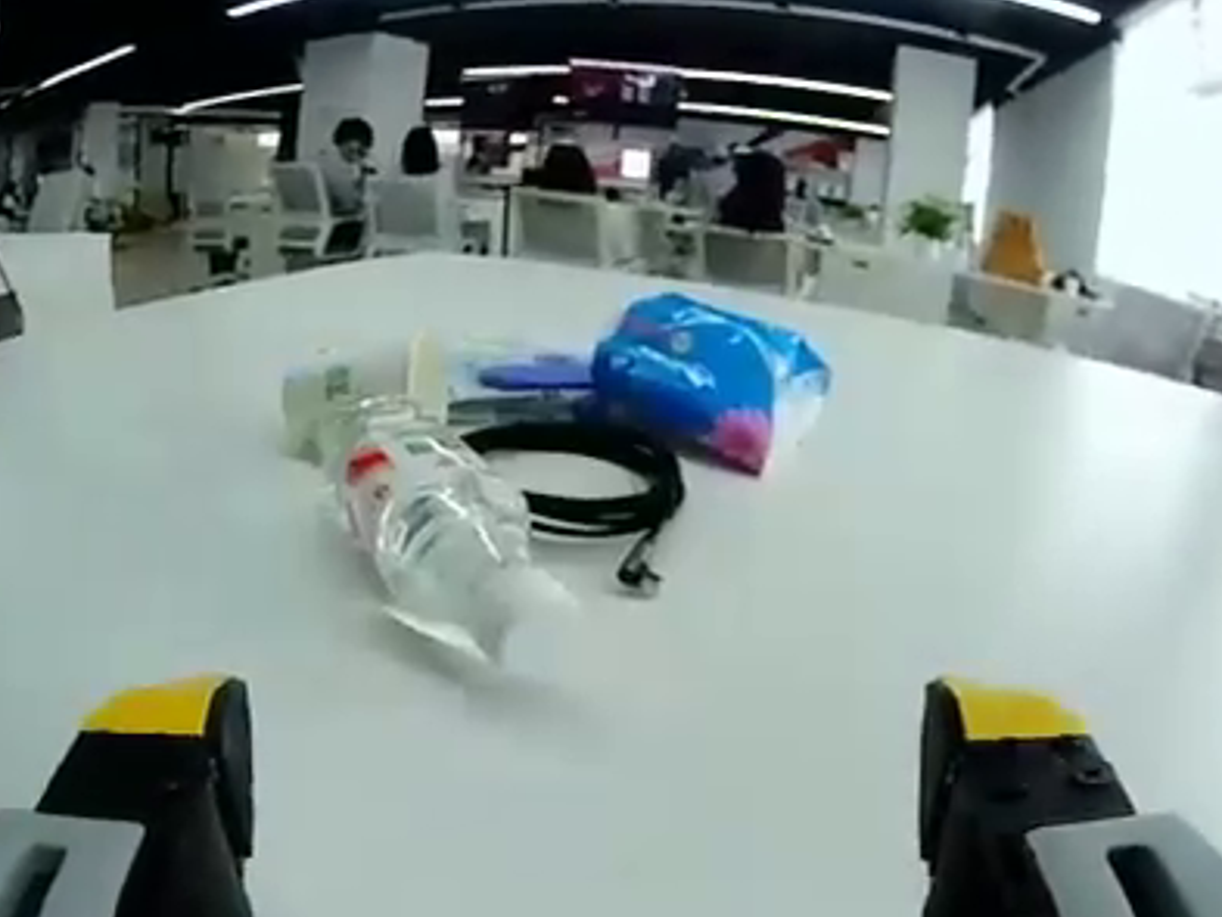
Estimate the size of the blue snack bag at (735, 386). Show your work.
Physical span ~ 15.2 cm
Opposite edges: (608, 336), (813, 418)
Span in pixels = sqrt((813 - 608)**2 + (418 - 336)**2) = 221 px
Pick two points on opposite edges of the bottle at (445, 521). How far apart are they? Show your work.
Physical span ~ 6.0 cm
Opposite edges: (374, 559), (514, 486)
Span in pixels = sqrt((514 - 374)**2 + (559 - 486)**2) = 158 px
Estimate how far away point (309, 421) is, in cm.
37.0
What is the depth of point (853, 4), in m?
4.593
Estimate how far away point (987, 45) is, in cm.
447.1
